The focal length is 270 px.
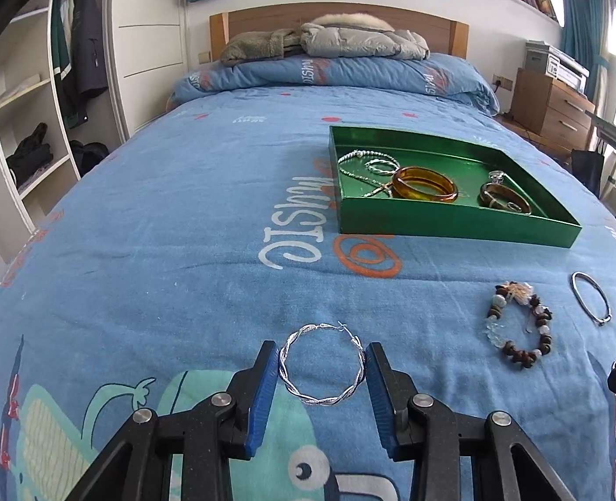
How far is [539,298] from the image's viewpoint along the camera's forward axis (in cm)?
15.3

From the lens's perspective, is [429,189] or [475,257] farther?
[429,189]

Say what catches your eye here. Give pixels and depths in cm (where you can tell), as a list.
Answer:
- grey jacket (360, 40)
- beaded bracelet (520, 326)
- twisted silver hoop earring (321, 367)
- plain silver bangle (590, 304)
- amber bangle (424, 183)
- green tray (448, 231): 21.5 cm

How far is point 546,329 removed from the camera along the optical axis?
13.5 centimetres

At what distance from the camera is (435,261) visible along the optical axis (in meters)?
0.197

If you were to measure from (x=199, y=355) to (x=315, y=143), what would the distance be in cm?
34.7

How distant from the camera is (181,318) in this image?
0.170m

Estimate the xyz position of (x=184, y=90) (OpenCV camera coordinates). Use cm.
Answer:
(-57.7, -75.6, 100.6)

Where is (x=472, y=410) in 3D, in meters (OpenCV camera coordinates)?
(0.094, 0.090, 0.113)

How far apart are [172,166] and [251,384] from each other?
407 millimetres

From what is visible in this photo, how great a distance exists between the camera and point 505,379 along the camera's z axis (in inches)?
4.78

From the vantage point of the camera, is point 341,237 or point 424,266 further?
point 341,237

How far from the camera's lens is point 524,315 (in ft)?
0.502

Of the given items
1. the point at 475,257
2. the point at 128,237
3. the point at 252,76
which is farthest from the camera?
the point at 252,76

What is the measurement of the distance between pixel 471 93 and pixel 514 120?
0.680m

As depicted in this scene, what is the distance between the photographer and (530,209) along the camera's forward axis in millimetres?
248

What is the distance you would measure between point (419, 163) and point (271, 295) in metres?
0.285

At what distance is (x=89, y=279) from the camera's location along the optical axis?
205 millimetres
